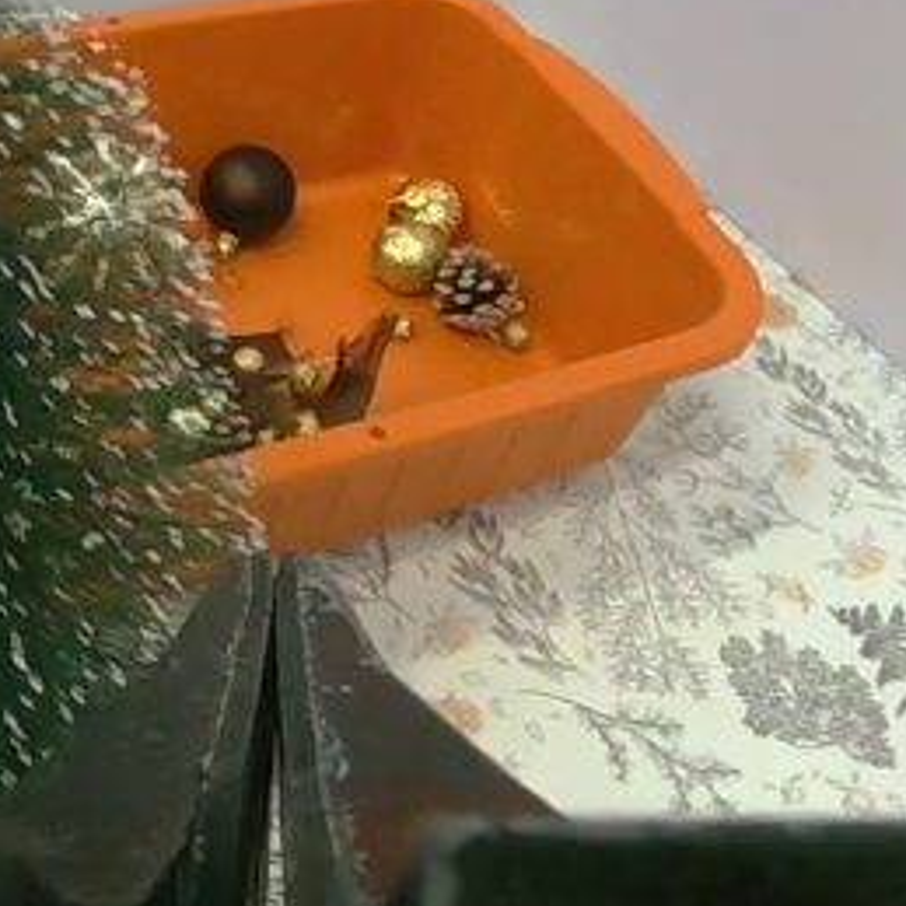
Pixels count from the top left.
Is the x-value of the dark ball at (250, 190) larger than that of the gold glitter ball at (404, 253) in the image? no
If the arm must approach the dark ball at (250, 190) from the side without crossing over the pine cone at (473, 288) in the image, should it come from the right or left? left
